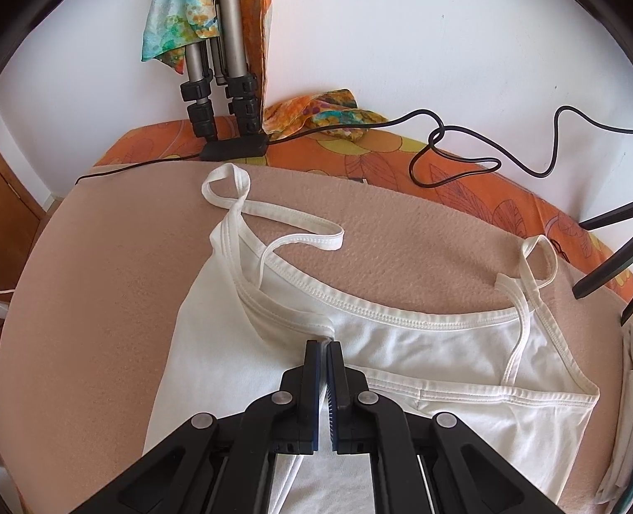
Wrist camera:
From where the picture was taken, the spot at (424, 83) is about 0.170 metres away.
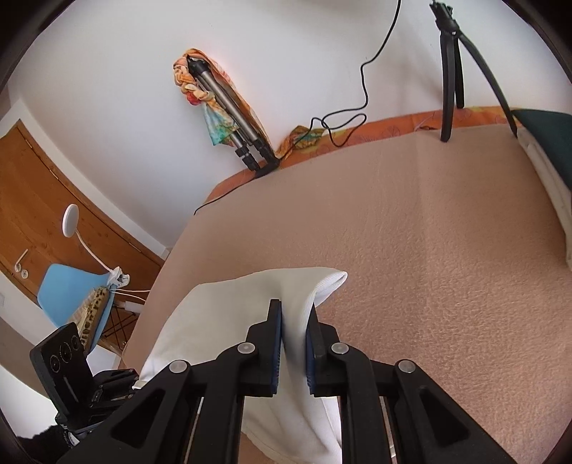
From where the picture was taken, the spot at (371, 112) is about 0.331 metres away.
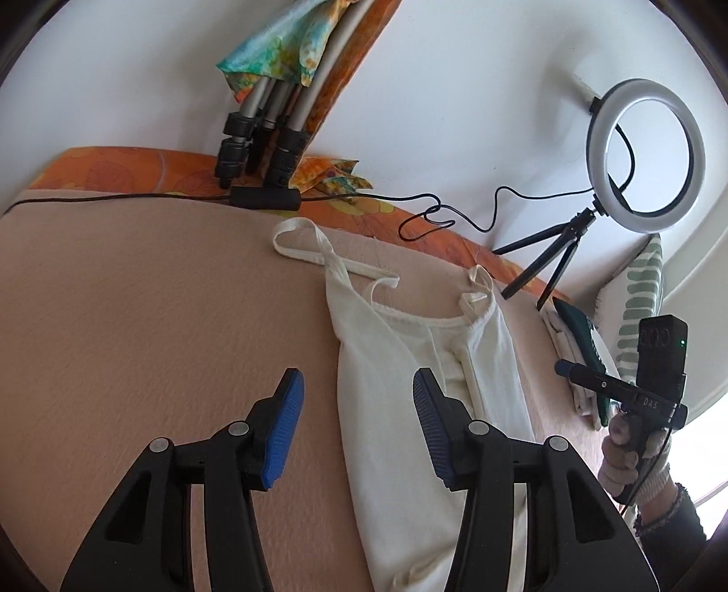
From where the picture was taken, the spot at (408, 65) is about 0.203 metres away.
